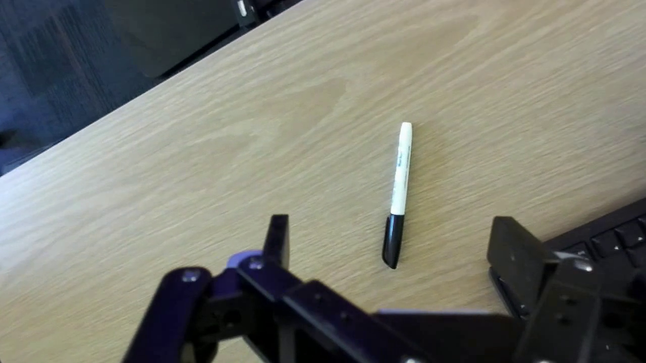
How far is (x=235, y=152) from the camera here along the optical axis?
0.385 meters

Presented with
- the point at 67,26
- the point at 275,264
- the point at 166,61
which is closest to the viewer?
the point at 275,264

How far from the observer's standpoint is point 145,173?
1.322 feet

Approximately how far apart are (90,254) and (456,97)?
0.431m

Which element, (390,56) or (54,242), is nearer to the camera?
(390,56)

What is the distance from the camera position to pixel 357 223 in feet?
1.227

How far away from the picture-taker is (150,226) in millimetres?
409

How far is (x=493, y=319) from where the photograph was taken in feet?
0.303

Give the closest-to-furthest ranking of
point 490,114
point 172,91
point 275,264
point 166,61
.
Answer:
point 275,264 < point 490,114 < point 172,91 < point 166,61

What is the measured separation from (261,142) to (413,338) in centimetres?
32.4

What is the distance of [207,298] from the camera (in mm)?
103

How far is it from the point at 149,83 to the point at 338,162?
113.2cm

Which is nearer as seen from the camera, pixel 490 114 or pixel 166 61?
pixel 490 114

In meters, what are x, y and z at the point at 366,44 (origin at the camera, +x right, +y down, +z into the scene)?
(0.042, -0.133, 0.353)

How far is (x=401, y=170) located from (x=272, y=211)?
139mm

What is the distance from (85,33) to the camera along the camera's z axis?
1.286 metres

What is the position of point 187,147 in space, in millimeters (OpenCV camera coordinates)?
(-144, -37, 392)

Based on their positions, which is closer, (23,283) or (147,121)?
(147,121)

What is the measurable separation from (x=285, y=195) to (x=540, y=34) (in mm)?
279

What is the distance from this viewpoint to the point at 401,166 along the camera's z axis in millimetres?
352

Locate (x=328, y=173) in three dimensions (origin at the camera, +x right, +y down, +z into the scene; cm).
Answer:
(0.5, -1.0, 37.3)

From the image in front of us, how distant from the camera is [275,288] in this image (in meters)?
0.101

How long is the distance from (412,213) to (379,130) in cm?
8.7
